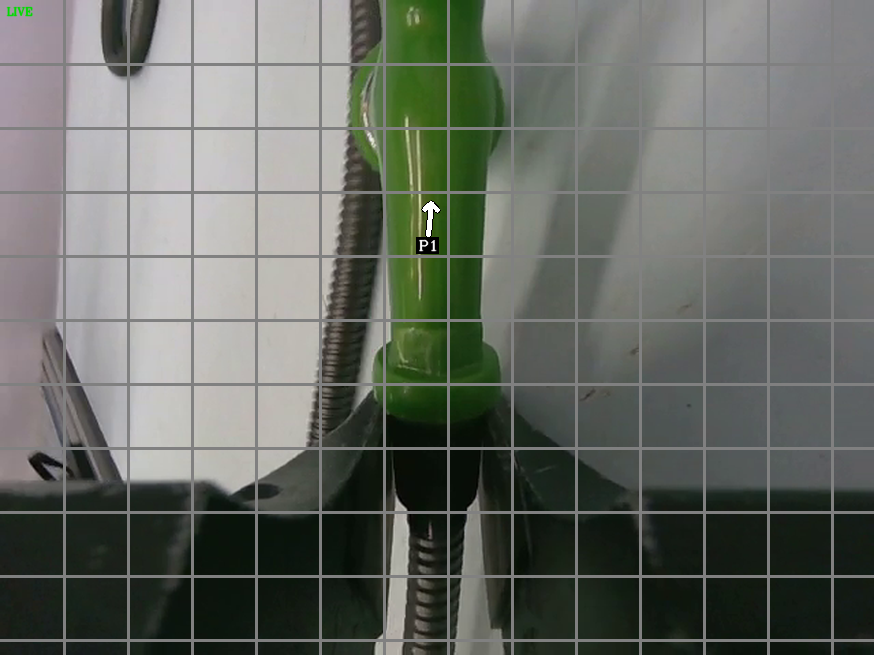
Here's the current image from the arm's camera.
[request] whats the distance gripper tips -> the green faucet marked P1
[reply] 69 mm
